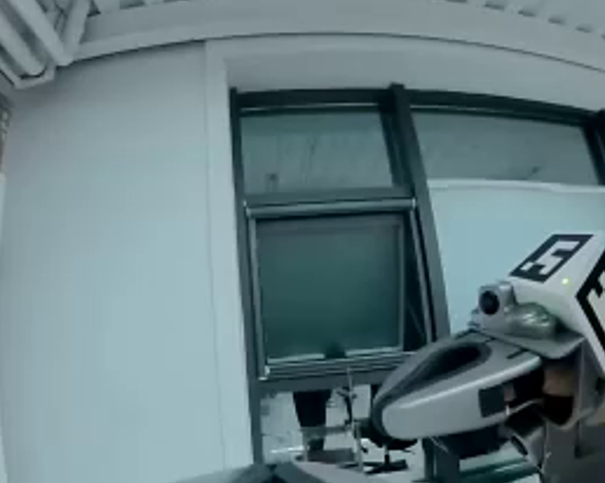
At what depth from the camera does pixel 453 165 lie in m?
2.104

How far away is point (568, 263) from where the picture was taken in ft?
0.686

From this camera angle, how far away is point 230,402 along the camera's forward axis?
1.247 metres

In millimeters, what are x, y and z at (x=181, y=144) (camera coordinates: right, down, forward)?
(-532, -448, 1528)

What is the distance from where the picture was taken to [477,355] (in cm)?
23.4

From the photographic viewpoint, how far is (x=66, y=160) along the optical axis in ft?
4.761

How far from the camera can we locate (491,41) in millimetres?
1801

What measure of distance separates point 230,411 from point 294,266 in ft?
2.783

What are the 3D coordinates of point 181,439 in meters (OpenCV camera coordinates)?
(-0.460, 0.762, 1.178)

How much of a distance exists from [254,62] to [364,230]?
106.5 cm

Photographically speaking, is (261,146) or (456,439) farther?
(261,146)

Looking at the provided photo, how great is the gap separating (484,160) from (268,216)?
1.423 metres

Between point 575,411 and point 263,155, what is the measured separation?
196.0cm

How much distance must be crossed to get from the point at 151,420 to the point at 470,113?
252.0 centimetres

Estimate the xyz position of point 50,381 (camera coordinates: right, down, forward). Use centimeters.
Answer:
(-103.3, 55.3, 116.3)

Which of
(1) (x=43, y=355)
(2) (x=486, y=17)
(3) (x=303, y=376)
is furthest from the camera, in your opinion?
(2) (x=486, y=17)

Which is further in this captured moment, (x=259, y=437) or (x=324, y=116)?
(x=324, y=116)

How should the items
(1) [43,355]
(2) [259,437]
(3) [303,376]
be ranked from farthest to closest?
(3) [303,376] → (2) [259,437] → (1) [43,355]

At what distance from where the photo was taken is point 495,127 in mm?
2241

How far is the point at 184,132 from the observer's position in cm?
154.6

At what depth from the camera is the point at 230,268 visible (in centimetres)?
139.0

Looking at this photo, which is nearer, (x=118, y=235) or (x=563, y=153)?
(x=118, y=235)

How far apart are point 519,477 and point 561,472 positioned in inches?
83.10
